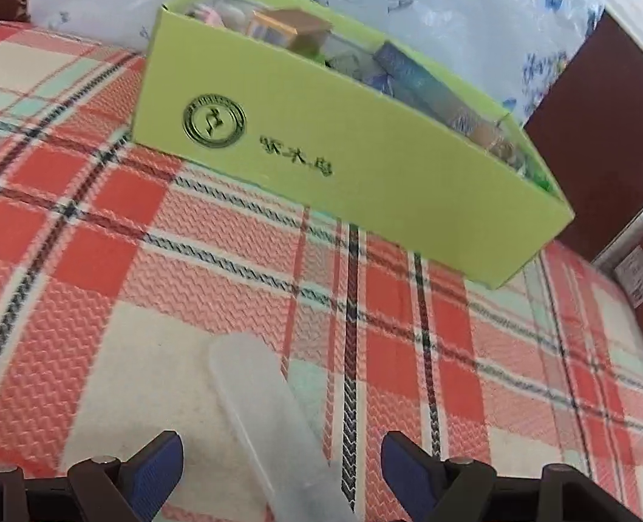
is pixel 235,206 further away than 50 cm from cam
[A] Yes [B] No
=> [B]
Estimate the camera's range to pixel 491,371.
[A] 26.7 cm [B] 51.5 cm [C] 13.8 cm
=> [A]
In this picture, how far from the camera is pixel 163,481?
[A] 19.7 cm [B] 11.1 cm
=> [B]
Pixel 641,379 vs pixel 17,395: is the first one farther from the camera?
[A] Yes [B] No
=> [A]
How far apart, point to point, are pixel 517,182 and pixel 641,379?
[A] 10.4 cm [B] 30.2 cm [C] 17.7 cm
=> [B]
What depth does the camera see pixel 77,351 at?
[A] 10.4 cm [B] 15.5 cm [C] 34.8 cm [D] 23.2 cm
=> [B]
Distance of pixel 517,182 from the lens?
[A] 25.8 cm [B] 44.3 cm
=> [A]
